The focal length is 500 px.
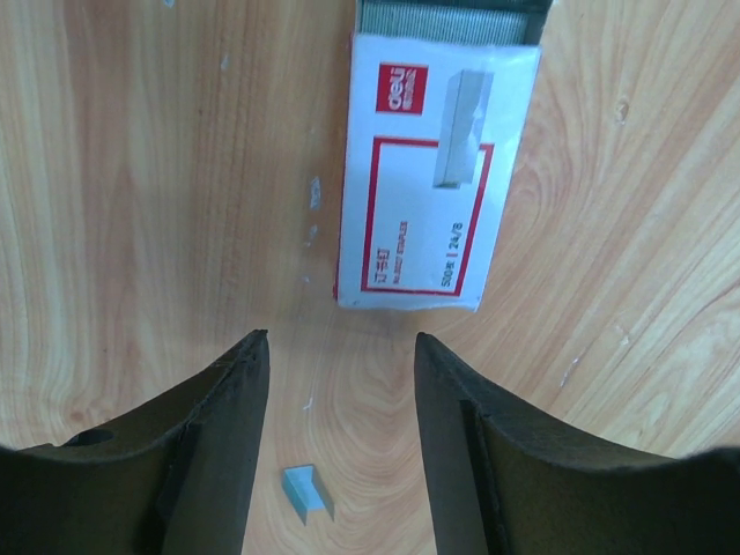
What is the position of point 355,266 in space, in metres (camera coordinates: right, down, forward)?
(-0.004, -0.003, 0.128)

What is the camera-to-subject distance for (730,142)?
0.12m

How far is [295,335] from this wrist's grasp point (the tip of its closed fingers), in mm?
16

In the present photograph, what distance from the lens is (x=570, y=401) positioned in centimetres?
17.5

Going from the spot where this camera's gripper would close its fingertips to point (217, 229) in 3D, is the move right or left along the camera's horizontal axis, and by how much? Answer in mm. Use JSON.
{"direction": "left", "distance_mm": 33}

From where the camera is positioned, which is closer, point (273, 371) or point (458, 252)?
point (458, 252)

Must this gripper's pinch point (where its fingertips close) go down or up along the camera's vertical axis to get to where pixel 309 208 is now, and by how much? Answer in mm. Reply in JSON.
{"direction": "up", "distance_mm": 37}

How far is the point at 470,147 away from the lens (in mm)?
111

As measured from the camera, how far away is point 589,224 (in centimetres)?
13.7

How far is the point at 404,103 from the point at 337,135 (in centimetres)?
2.2

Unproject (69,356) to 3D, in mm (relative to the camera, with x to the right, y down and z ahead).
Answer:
(-99, 26, 159)

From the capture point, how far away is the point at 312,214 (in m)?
0.13

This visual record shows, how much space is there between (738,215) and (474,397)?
0.316 ft

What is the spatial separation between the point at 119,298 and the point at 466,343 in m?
0.11

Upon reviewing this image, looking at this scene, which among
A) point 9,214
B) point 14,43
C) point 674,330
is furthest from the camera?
point 674,330

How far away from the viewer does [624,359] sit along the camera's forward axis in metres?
0.16

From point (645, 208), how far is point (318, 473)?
5.75 inches

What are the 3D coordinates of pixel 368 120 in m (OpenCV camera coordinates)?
(-0.001, -0.034, 0.108)

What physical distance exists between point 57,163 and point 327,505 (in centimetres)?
15.9

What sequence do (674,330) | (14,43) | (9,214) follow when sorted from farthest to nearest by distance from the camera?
(674,330), (9,214), (14,43)

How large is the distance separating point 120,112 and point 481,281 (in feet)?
0.32

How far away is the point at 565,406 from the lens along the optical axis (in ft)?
0.58

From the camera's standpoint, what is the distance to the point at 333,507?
0.21m

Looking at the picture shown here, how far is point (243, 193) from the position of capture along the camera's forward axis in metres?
0.13

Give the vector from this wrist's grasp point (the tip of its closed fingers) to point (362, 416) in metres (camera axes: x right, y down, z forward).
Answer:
(0.006, 0.031, 0.028)

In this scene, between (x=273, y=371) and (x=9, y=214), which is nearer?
(x=9, y=214)
